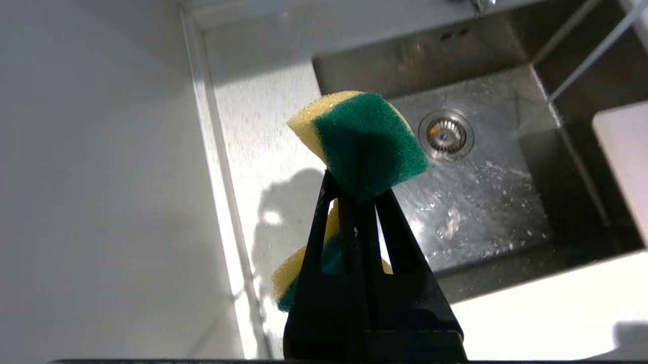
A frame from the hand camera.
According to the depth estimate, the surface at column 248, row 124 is 0.502 m from the camera.
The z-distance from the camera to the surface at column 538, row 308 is 0.396 m.
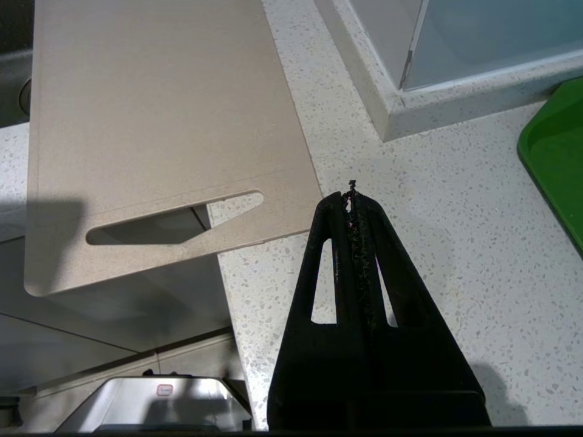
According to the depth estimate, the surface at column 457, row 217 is 0.320 m from the camera.
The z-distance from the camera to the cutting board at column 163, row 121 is 0.369 m.
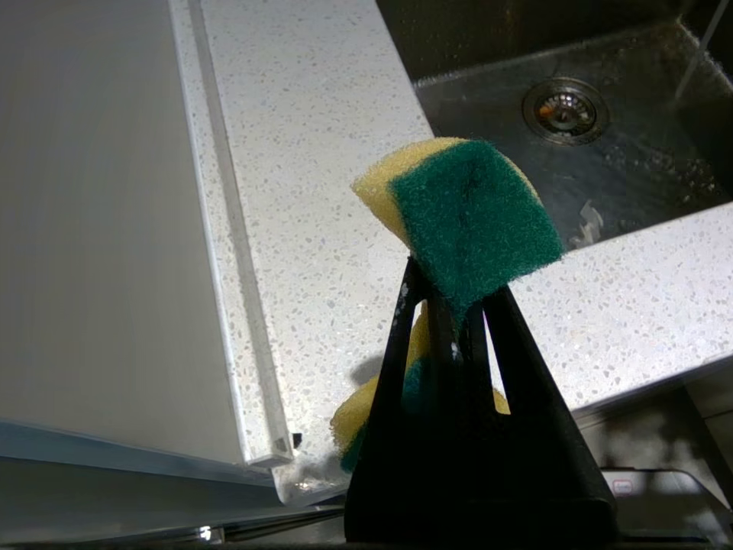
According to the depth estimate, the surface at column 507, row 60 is 0.605 m from the camera.
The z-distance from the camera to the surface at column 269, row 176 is 0.304 m.
